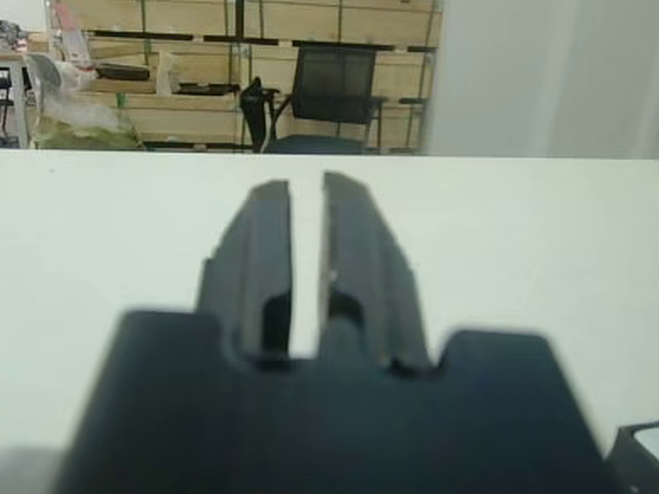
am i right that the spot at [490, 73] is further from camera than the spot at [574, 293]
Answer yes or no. yes
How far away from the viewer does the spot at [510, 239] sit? 41.5 centimetres
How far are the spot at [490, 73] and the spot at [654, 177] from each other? 197.1 centimetres
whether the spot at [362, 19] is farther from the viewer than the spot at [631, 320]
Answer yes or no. yes
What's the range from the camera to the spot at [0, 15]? 284.2 centimetres
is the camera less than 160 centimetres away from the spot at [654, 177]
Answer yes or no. yes
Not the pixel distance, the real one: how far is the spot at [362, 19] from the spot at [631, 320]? 250.1 centimetres
